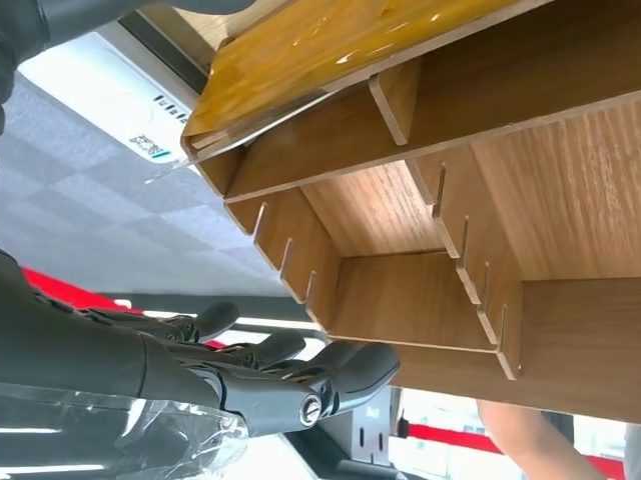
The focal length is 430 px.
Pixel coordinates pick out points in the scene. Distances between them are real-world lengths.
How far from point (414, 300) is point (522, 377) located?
59mm

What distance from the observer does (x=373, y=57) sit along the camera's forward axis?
0.426ft

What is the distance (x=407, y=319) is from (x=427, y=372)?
1.25 inches

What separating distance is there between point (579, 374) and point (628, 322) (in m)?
0.029

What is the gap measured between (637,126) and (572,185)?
0.030 meters

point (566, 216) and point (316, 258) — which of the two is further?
point (316, 258)

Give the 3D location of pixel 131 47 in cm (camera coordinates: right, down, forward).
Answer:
(-9.1, -9.4, 20.2)

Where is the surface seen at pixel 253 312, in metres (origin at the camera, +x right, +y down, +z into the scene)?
(-0.582, 0.630, 3.701)

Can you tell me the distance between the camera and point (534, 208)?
0.631ft

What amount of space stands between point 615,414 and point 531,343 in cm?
4.1

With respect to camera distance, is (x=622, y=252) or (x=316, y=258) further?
(x=316, y=258)

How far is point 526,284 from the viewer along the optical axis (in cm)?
22.2

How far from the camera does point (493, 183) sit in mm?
192

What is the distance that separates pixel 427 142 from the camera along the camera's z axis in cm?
13.9

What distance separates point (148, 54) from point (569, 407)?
0.251 metres

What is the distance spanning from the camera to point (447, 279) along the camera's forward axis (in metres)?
0.222

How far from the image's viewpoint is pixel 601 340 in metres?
0.193

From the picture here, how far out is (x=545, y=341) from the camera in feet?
0.673

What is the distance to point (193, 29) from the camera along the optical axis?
8.55 inches

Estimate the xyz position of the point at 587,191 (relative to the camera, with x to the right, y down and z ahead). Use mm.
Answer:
(104, -19, 178)
